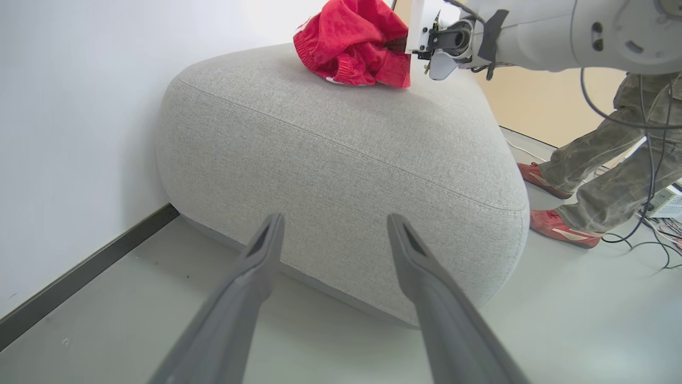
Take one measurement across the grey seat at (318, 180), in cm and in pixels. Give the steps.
Actual size ~ 52.9 cm
Edge pixels: (157, 160), (528, 208)
Apparent size = sqrt((528 - 157)**2 + (208 - 160)**2) = 374 px
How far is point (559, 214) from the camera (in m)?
0.859
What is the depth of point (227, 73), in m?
0.361
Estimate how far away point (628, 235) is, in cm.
101.7
